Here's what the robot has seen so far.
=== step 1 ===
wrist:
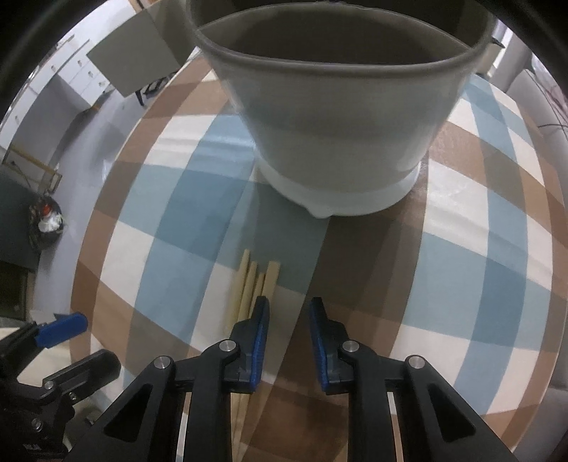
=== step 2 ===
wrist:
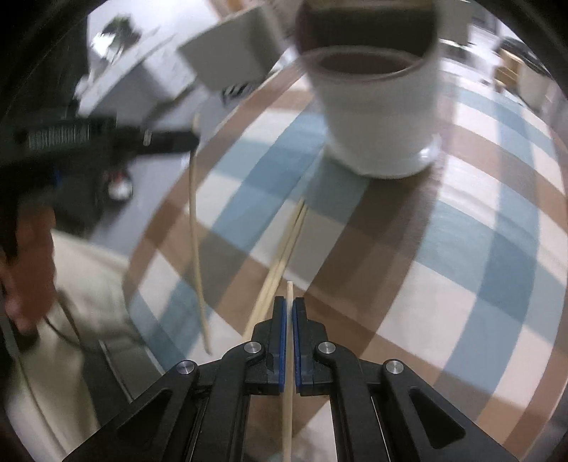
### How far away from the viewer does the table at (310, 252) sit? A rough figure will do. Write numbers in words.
Sixteen centimetres.

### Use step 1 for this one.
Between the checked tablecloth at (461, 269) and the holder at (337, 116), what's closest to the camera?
The holder.

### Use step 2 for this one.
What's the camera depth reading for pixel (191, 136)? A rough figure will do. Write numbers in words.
Twelve centimetres.

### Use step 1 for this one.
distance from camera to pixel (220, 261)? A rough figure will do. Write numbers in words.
Fourteen centimetres.

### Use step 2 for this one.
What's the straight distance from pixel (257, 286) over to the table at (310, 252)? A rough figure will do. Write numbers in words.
Five centimetres.

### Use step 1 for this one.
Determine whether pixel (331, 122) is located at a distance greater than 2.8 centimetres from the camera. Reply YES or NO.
YES.

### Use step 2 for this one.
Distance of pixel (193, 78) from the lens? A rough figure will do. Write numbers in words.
One hundred twenty-eight centimetres.

